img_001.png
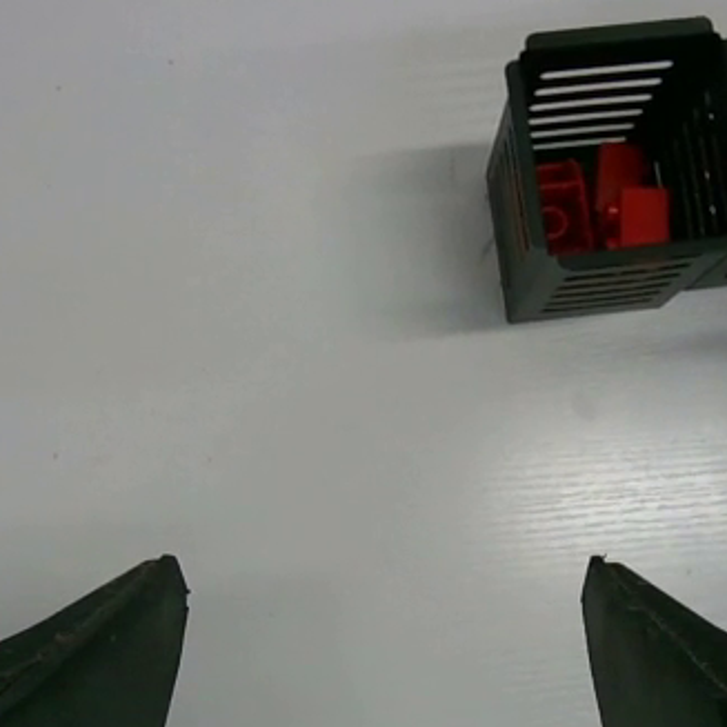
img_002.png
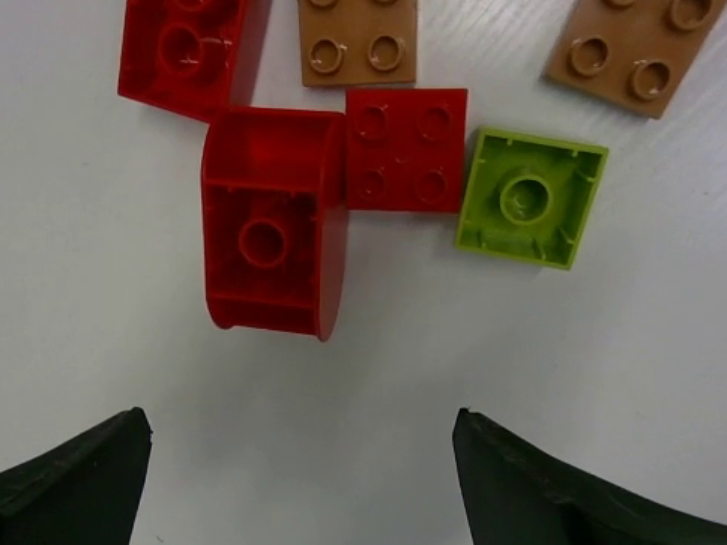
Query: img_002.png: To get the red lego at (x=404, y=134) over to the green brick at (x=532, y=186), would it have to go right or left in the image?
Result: Right.
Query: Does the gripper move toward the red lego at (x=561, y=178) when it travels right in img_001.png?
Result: Yes.
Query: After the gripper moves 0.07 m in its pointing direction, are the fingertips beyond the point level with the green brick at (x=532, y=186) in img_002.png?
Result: Yes.
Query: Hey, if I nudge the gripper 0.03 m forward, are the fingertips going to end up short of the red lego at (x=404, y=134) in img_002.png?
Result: Yes.
